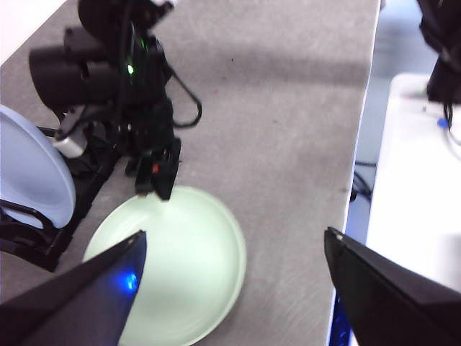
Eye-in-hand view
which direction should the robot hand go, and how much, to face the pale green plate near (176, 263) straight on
left by 7.7 cm; down by 18.5 cm
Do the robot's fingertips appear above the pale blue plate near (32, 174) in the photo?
no
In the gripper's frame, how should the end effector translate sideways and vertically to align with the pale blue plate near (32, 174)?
left by 27.4 cm; down by 8.5 cm
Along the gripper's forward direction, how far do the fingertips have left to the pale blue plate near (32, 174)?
approximately 30.9 cm
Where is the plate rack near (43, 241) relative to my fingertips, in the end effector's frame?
left by 26.3 cm; down by 17.3 cm; forward by 28.1 cm
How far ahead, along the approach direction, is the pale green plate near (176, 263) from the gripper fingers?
approximately 24.9 cm
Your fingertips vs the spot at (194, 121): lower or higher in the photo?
lower
